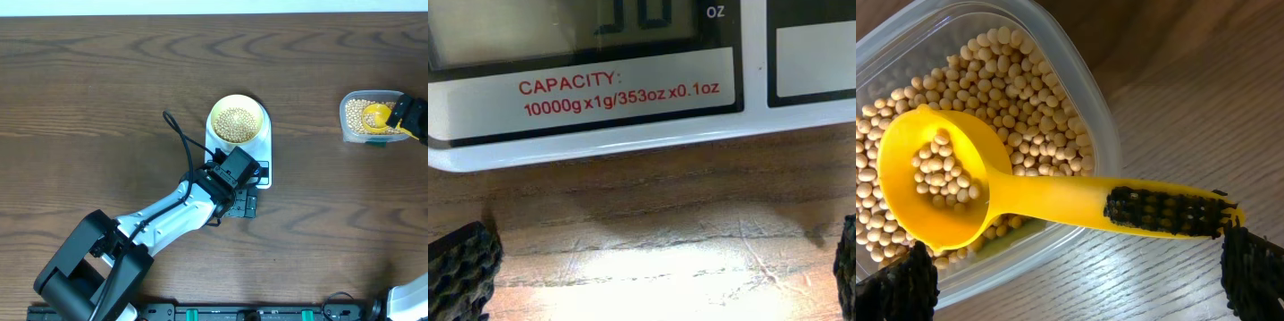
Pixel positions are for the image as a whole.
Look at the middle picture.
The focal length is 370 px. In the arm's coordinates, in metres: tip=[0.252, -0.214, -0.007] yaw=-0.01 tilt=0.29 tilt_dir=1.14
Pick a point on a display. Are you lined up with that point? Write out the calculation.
Display: at (550, 7)
Going straight down, the gripper lands at: (662, 233)
Gap right in the image ~ -0.024 m
Gap up in the image ~ 0.059 m
Image right, in the arm's axes = (cos(yaw), sin(yaw)) = (cos(-0.01), sin(-0.01)) = (1.000, -0.010)
Image up, in the arm's axes = (-sin(yaw), cos(yaw)) = (0.010, 1.000)
Move = gap right * image right + gap up * image up = -0.024 * (1.000, -0.010) + 0.059 * (0.010, 1.000) = (-0.023, 0.059) m
Goal = tip + move = (0.252, -0.214) + (-0.023, 0.059) = (0.229, -0.155) m
Distance to move = sqrt((-0.023)**2 + 0.059**2) = 0.063 m
Lined up (within 0.02 m)? 0.063 >= 0.02, so no
